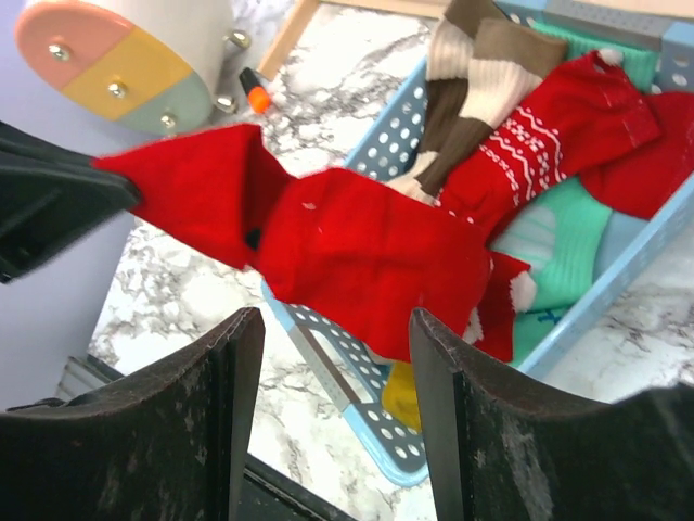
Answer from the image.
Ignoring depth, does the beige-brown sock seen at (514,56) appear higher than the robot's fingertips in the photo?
yes

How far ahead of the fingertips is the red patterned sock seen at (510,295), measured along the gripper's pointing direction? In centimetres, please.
7.9

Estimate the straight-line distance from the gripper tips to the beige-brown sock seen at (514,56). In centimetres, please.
24.9

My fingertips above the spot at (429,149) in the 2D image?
no

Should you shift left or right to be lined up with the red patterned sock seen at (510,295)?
right

